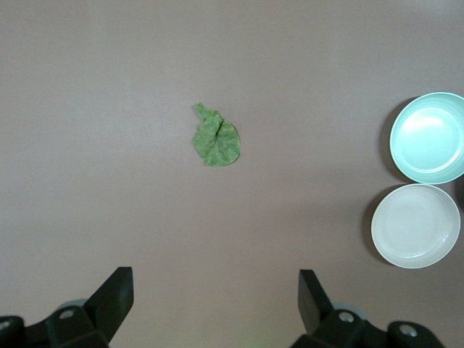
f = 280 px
With the gripper camera view in mind, would the leaf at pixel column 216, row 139 be wider than 200mm? Write 1 for yes and 0 for no.
Answer:
0
Toward the leaf: must the mint-green plate at pixel column 428, row 130 shift left or right in the frame?
Answer:
Left
